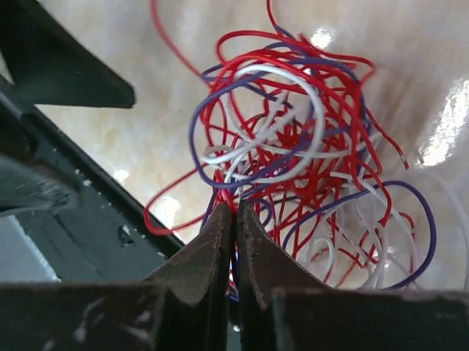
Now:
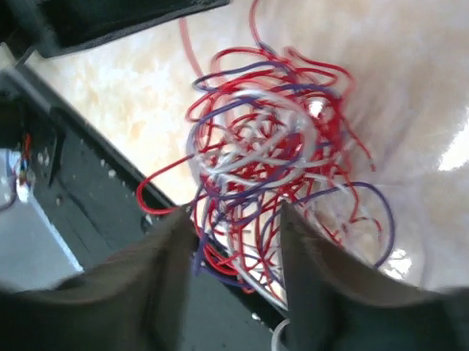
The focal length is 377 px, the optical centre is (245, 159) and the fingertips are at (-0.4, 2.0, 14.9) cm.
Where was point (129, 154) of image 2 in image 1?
[104, 163]
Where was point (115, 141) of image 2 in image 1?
[89, 149]
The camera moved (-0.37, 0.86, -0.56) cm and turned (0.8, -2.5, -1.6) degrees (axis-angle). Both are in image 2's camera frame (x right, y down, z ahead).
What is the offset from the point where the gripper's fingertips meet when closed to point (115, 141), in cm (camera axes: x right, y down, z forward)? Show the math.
Same point in image 1: (89, 149)
Lens distortion: small
With the camera's turn undone = (89, 149) rotated by (-0.8, 2.5, 1.6) degrees = (108, 150)
Disparity in y = 150 - 141 = 9 px, too small to triangulate
Depth ≈ 33.5 cm
Right of the camera = (x - centre x) * depth / focal length = (115 - 245) * 33.5 / 377 = -11.6 cm
Down from the camera = (y - centre y) * depth / focal length = (141 - 159) * 33.5 / 377 = -1.6 cm
From the fingertips = (right, down, depth) - fingertips = (-11.6, -1.6, 33.5) - (-0.4, 2.0, 14.9) = (-11.2, -3.6, 18.6) cm
Between the fingers? no
